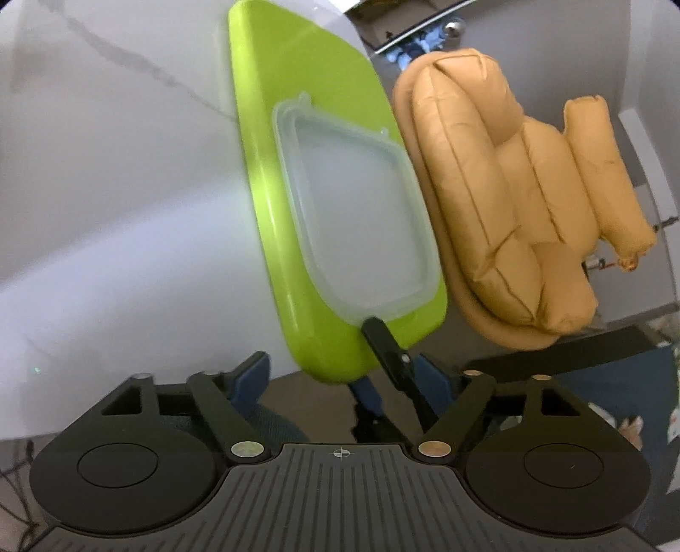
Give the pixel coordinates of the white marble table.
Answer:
(106, 191)

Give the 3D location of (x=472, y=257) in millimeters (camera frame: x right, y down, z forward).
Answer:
(275, -56, 618)

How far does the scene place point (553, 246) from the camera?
2.648 ft

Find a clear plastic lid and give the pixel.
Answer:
(357, 212)

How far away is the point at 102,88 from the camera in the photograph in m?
0.136

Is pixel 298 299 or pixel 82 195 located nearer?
pixel 82 195

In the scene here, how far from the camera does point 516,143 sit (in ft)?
3.068

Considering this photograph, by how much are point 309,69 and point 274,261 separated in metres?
0.220

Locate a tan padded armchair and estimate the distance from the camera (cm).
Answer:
(510,204), 64.3 cm

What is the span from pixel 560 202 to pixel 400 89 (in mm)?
691

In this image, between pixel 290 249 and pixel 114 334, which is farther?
pixel 290 249

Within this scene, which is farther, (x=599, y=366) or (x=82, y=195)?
(x=599, y=366)

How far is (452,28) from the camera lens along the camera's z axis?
1.635m

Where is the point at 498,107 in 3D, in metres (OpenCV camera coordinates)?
(0.445, -0.498, 0.711)

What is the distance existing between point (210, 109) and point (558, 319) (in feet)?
2.358

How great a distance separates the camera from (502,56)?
2.026 metres

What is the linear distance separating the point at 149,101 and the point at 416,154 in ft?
2.053

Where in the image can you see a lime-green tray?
[264,238]

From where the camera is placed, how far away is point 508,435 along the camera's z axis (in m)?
0.062

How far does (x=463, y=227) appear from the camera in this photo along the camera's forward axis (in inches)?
24.29

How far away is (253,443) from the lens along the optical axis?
0.064 meters
